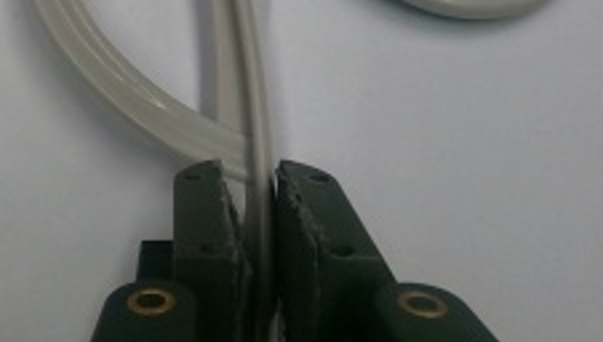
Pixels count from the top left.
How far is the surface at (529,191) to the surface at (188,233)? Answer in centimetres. 8.5 centimetres
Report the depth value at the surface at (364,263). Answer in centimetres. 7.7 centimetres
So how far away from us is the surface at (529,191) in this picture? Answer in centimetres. 13.5 centimetres
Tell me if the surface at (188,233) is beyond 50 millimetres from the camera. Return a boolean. true
